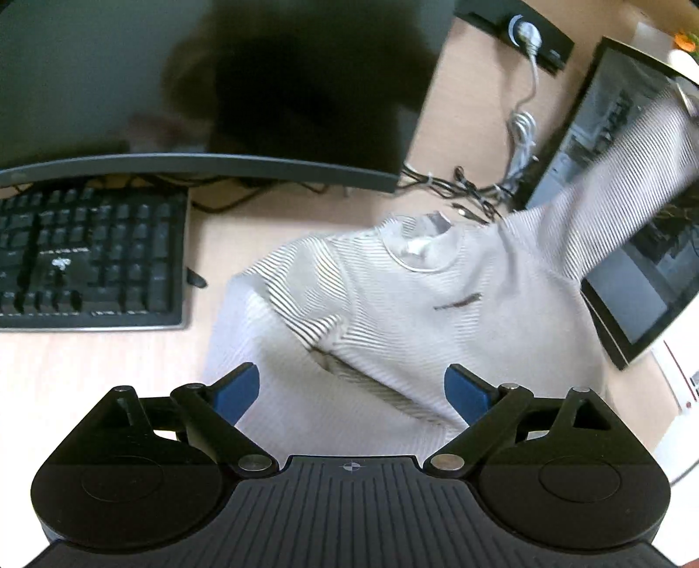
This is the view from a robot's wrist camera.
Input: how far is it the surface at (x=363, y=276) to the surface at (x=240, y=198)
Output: approximately 17.5 cm
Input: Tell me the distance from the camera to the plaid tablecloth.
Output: not in view
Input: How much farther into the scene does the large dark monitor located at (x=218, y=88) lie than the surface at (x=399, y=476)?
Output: approximately 12.8 cm
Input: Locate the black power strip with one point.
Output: (x=550, y=44)
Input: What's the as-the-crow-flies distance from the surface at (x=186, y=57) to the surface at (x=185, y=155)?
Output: approximately 7.7 cm
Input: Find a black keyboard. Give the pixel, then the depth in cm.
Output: (x=88, y=258), 19.1 cm
